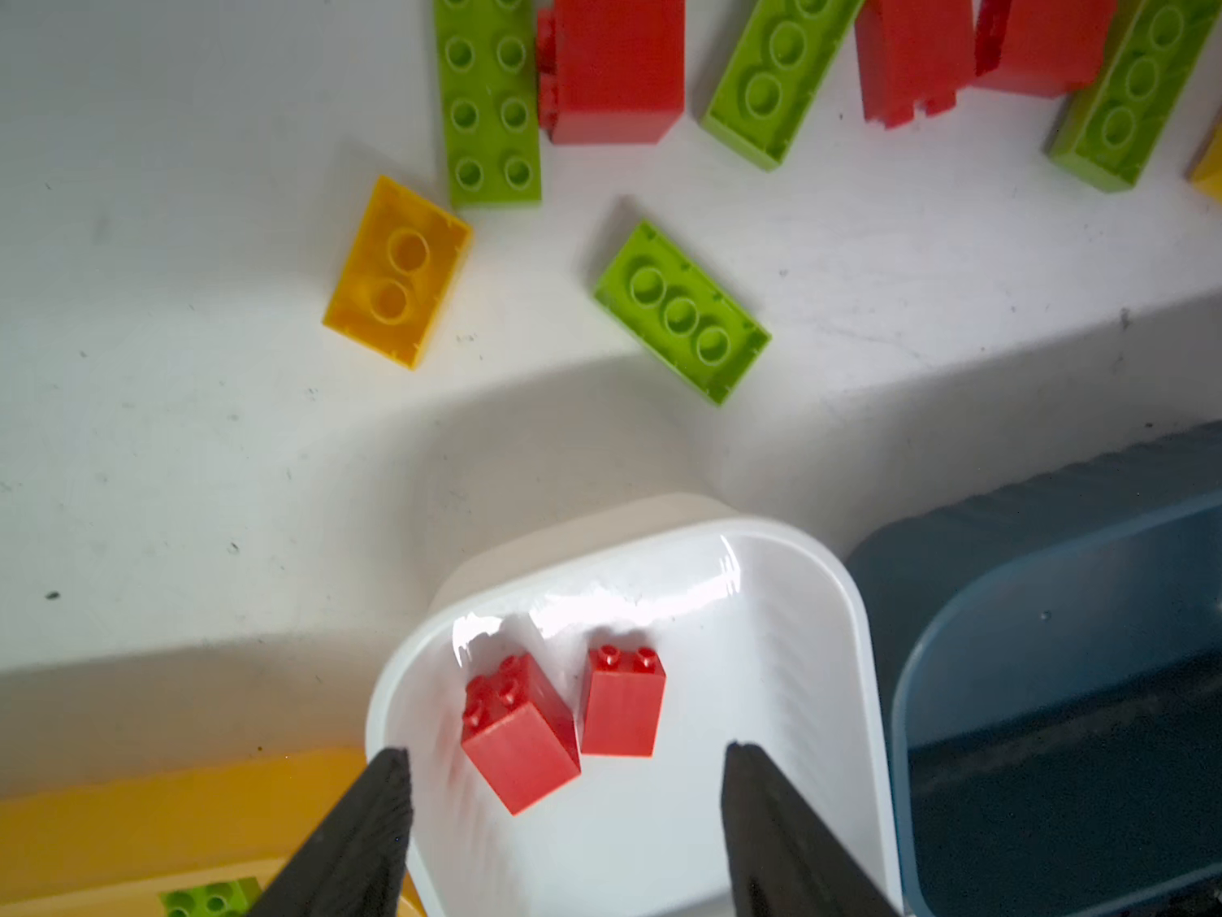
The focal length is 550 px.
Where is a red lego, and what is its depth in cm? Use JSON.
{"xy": [613, 31], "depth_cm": 15.8}
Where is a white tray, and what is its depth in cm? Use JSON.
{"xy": [596, 874], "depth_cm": 26.9}
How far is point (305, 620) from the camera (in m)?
0.22
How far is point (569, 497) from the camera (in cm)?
22.4
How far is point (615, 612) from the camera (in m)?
0.24
